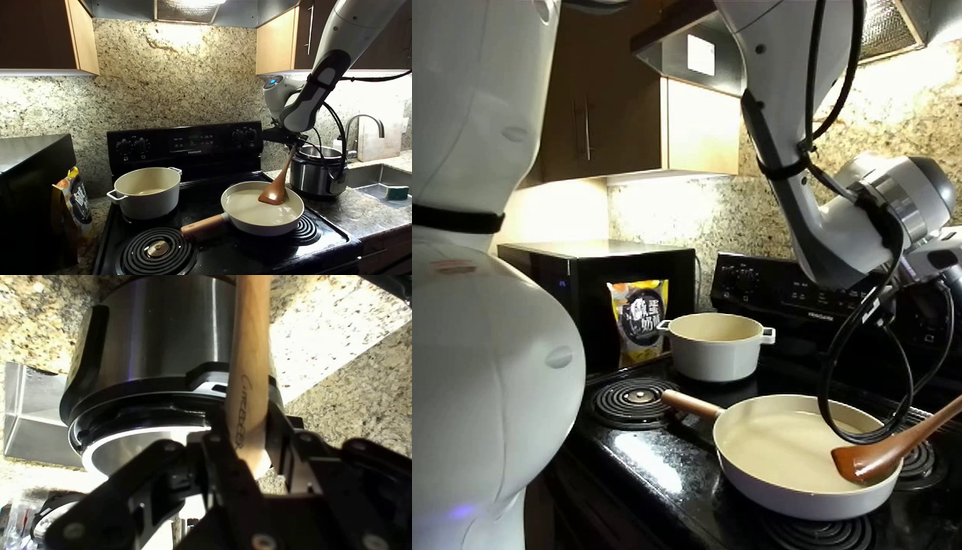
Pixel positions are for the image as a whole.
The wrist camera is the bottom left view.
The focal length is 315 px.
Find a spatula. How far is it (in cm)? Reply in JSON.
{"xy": [252, 352], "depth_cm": 15.7}
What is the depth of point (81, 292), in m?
0.40
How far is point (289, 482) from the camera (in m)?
0.13
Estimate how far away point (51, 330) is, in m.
0.46
